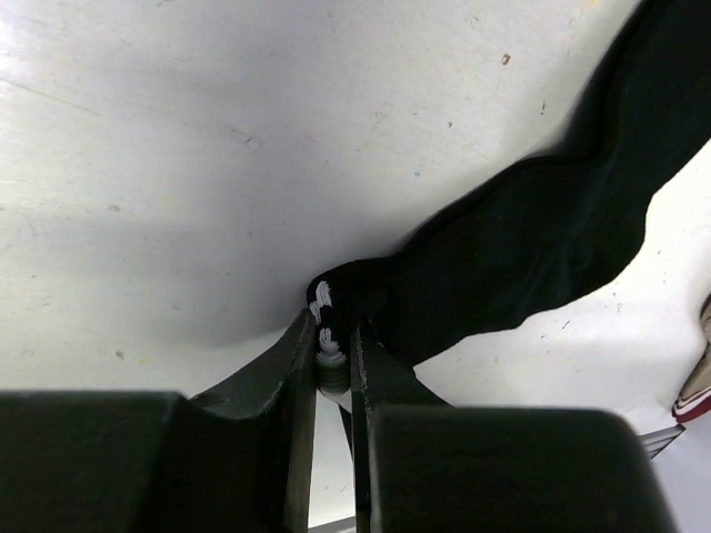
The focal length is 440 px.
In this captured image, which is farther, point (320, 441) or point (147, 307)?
point (320, 441)

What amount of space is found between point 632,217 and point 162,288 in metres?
0.191

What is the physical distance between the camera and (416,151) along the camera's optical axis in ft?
0.426

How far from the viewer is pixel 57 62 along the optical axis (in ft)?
0.271

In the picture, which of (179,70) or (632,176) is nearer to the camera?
(179,70)

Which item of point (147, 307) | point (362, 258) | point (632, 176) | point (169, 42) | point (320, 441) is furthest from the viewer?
point (320, 441)

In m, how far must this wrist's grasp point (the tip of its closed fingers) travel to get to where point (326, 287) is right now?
0.012

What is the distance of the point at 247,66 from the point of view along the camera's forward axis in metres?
0.097

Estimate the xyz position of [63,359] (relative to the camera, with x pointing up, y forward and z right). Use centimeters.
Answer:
(-2.6, 12.5, -8.4)

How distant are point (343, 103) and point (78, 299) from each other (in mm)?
87

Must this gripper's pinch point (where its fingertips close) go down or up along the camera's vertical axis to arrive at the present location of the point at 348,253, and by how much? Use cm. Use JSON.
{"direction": "up", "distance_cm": 2.3}

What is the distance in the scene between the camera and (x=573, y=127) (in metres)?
0.150

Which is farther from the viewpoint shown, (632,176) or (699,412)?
(699,412)

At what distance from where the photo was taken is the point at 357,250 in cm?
14.5

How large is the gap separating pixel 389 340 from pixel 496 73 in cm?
10.0

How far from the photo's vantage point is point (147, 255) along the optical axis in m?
0.115

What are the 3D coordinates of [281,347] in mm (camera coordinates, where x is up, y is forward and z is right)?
(-19, 107, -18)

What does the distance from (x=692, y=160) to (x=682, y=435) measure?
59.6 cm

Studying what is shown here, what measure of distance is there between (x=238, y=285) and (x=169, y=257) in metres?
0.023

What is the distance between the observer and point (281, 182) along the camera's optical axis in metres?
0.118

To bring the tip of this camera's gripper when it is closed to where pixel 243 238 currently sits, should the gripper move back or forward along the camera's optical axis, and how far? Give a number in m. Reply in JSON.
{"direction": "back", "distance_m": 0.025}

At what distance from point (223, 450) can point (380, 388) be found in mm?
39

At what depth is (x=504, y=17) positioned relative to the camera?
11.4 cm

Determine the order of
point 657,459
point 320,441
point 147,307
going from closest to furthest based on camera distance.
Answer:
point 147,307 < point 320,441 < point 657,459

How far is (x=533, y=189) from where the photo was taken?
0.511ft

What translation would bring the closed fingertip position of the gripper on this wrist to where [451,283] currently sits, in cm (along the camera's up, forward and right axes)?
(1.2, 1.8, 4.3)

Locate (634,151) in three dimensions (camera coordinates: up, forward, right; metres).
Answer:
(0.046, 0.167, 0.109)
